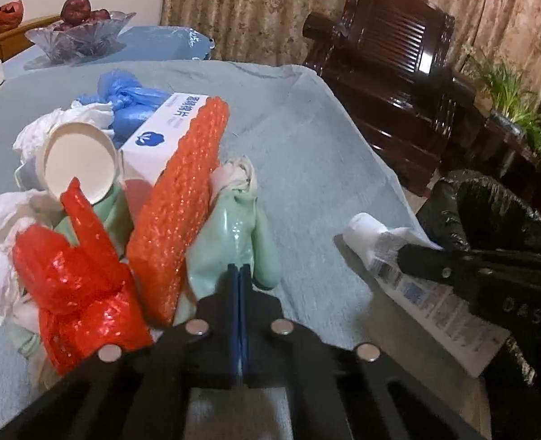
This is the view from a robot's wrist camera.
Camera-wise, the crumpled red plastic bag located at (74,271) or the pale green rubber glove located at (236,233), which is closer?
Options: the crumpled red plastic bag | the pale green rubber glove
the crumpled red plastic bag
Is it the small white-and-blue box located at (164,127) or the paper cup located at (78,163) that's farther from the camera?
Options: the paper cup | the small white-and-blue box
the small white-and-blue box
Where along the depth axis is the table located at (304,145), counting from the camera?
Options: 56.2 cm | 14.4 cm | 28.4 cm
28.4 cm
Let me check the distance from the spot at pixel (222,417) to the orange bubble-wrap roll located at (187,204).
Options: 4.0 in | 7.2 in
4.0 in
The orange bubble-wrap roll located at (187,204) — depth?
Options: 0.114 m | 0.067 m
0.114 m
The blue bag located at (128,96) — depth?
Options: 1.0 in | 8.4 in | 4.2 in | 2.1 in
8.4 in
